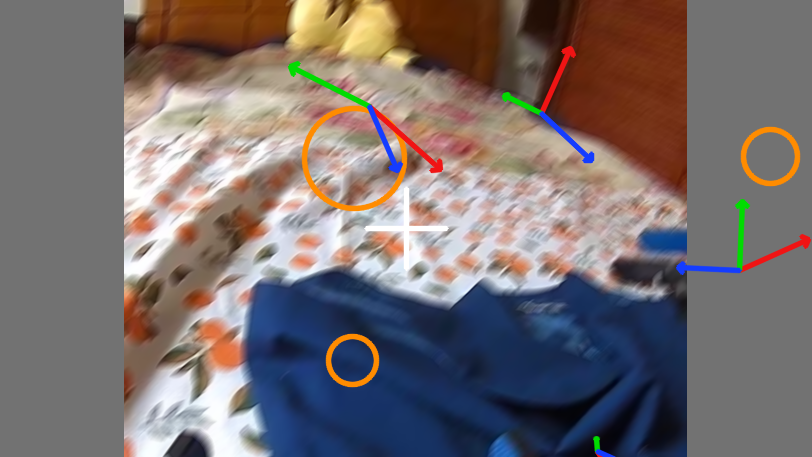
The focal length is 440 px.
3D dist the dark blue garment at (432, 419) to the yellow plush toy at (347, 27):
1.48 m
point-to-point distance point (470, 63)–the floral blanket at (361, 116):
1.13 m
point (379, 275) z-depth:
0.37 m
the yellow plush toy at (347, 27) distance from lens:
1.42 m
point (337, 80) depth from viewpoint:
1.25 m
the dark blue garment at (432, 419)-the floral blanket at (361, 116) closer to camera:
the dark blue garment
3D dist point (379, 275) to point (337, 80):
1.01 m
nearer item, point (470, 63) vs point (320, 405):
point (320, 405)
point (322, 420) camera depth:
0.19 m
